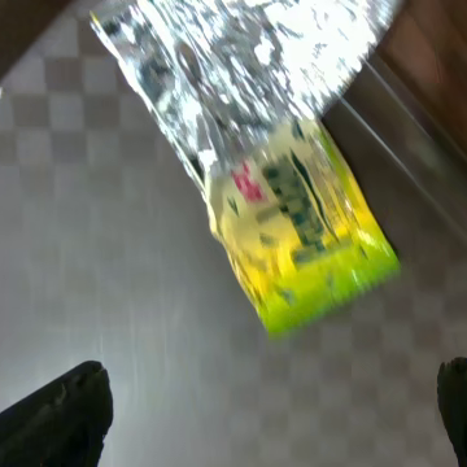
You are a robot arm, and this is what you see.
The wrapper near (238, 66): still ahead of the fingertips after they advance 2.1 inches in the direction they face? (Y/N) Y.
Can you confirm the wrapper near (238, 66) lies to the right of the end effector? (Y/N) N.
